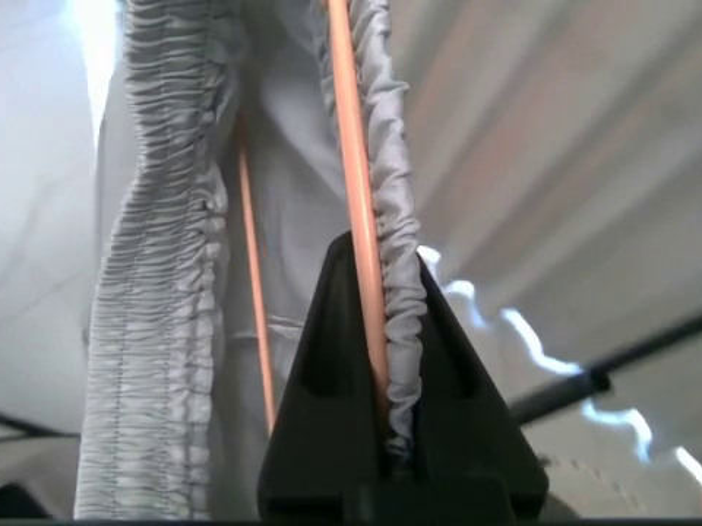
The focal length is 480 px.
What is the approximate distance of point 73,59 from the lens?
148.8 centimetres

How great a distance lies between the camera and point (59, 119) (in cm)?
135.3

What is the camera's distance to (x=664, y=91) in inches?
35.38

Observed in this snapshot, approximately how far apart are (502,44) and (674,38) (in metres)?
0.307

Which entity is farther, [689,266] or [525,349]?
[525,349]

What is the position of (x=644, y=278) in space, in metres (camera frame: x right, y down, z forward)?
(0.689, 0.036, 1.140)

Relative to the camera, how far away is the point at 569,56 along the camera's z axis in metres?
0.954

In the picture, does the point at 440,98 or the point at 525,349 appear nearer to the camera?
the point at 440,98

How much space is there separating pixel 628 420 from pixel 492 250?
2.150 feet

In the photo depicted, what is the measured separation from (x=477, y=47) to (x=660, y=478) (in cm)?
128.5

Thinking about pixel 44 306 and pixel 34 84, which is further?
pixel 34 84

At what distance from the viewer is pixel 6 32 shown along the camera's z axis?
145.7 centimetres

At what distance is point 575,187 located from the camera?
110.3 cm

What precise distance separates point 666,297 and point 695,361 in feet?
0.614

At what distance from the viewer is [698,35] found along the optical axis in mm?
823

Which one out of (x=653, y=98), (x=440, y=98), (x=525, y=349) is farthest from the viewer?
(x=525, y=349)

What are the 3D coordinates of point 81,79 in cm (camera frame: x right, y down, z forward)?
(-85.6, -58.3, 145.4)

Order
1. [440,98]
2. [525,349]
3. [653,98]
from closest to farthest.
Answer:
[653,98]
[440,98]
[525,349]

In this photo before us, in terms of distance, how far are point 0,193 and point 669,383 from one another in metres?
1.800

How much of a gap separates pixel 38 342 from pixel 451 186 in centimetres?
108.4

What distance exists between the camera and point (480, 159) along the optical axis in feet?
3.959

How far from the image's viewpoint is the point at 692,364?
1179 mm

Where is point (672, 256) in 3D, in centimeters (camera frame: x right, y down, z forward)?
(71.0, -1.5, 107.3)
